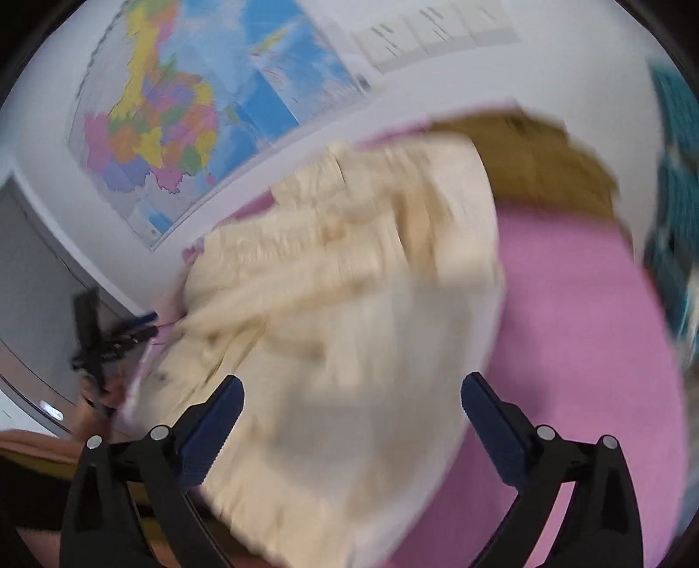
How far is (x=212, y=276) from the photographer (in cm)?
33.0

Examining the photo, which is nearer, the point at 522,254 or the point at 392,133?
the point at 522,254

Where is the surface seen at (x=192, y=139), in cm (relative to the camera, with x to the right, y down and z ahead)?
(-35.1, -36.2, 44.3)

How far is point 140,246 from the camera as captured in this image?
0.78 metres

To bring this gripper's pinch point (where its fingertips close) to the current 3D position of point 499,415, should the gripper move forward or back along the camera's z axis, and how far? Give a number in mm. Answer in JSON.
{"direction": "back", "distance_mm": 56}

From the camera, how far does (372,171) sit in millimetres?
282

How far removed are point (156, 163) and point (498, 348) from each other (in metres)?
0.79

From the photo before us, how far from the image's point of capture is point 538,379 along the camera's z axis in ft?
0.44

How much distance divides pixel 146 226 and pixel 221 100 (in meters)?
0.55

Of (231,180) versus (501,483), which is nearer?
(501,483)

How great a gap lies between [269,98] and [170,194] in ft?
1.35

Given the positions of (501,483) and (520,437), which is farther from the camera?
(501,483)

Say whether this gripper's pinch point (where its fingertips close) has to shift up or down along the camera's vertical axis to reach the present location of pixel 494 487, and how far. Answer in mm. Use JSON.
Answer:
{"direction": "down", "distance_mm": 68}

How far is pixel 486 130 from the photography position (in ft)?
0.89

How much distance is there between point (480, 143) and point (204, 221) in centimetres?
68.0

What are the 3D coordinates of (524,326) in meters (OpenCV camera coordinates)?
(0.123, 0.018, 0.162)

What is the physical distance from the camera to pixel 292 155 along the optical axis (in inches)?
18.15

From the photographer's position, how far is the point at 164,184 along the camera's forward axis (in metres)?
0.55

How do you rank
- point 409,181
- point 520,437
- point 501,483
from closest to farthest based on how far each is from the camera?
1. point 520,437
2. point 501,483
3. point 409,181

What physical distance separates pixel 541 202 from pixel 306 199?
312 millimetres

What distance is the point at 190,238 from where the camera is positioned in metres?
0.70

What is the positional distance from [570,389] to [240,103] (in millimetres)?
610

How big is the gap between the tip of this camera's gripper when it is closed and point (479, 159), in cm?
21.2

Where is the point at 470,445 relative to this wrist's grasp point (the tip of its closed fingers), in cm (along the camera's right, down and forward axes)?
(7.2, 5.0, 0.6)

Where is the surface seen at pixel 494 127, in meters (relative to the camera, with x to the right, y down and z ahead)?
(0.199, -0.240, 0.274)

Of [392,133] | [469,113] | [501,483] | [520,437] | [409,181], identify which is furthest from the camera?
[392,133]

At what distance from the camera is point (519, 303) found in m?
0.17
